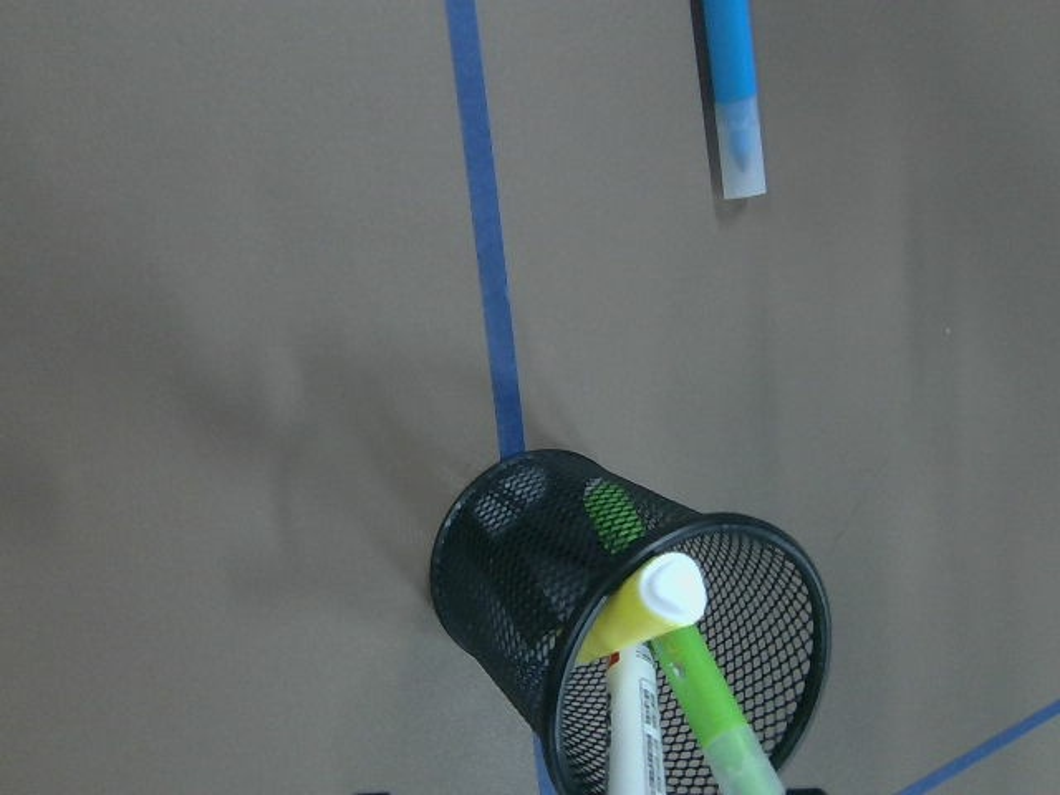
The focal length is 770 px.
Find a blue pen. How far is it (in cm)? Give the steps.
Position in the image: (731, 42)
Opposite edges: (715, 100), (756, 95)
Apparent span = sqrt((756 - 715)^2 + (100 - 95)^2) = 41 px
Actual span: about 1.4 cm
Distance = focal length * actual span / apparent span = 770 * 1.4 / 41 = 26.3 cm
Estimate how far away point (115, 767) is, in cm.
23.0
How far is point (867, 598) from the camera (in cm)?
36.5
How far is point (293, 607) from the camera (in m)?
0.246
